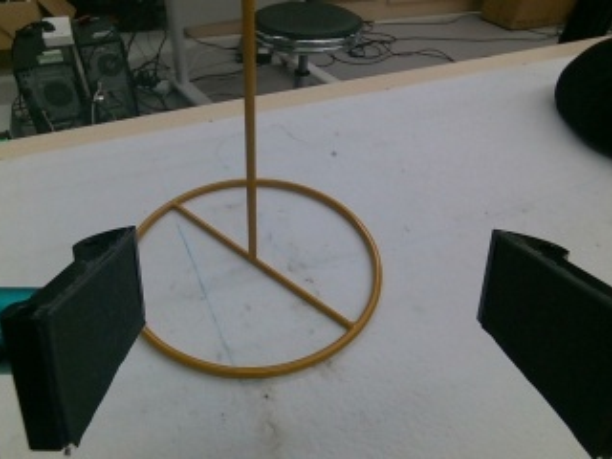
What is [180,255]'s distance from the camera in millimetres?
263

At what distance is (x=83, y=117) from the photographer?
1.340 meters

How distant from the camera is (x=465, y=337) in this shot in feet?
0.766

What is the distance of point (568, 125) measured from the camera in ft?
1.388

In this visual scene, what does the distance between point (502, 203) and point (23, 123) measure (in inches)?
64.29

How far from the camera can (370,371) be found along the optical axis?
213mm

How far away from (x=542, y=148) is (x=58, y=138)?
44.5 centimetres

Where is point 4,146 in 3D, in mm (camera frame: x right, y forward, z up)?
(-288, 371, 80)

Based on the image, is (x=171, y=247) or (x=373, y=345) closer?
(x=373, y=345)

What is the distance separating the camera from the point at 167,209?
0.291 metres

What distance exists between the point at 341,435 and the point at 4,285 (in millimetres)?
215

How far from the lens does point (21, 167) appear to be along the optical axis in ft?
1.059

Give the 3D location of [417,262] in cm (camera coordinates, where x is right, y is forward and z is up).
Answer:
(7.1, 27.3, -2.1)

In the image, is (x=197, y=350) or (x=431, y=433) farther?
(x=197, y=350)

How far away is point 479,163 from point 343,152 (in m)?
0.114

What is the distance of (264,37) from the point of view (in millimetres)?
1089

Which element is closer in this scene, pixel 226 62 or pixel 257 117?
pixel 257 117
